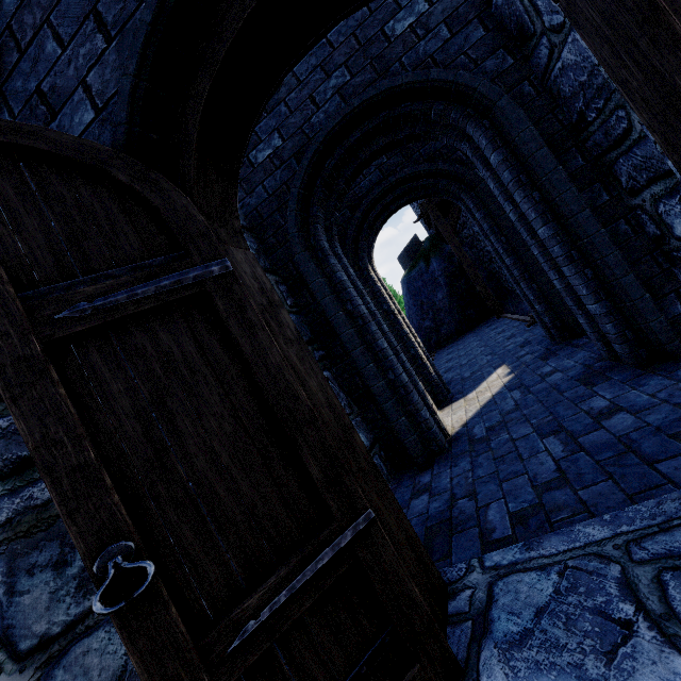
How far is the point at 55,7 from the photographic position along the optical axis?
1.62 metres

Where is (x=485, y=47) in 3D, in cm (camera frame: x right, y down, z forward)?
(128, -259, 301)

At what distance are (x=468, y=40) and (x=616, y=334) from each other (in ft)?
9.45

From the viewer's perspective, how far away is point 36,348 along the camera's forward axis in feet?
3.40

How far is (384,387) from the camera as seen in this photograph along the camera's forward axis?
332cm

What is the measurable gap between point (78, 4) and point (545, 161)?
3064 mm

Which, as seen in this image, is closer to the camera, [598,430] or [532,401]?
[598,430]

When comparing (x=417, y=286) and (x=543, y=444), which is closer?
(x=543, y=444)

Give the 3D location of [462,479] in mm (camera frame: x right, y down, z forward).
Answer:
(959, 1093, 2680)

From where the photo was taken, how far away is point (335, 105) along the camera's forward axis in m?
3.46

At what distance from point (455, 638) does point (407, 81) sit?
3.84m

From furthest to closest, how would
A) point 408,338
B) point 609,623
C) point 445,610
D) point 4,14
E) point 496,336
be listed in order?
1. point 496,336
2. point 408,338
3. point 4,14
4. point 445,610
5. point 609,623

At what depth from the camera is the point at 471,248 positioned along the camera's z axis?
15.7 meters

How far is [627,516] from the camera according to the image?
1520mm

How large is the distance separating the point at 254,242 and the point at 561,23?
303cm

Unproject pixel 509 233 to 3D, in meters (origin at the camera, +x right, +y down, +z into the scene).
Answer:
(2.30, -1.46, 4.64)

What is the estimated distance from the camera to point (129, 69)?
1.36 meters

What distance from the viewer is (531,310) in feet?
16.9

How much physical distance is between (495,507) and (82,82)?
318 cm

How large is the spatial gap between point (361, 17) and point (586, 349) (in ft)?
13.8

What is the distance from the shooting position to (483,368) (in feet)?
19.6

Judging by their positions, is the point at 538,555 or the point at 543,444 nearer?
the point at 538,555

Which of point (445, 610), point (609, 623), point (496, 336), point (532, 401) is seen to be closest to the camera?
point (609, 623)
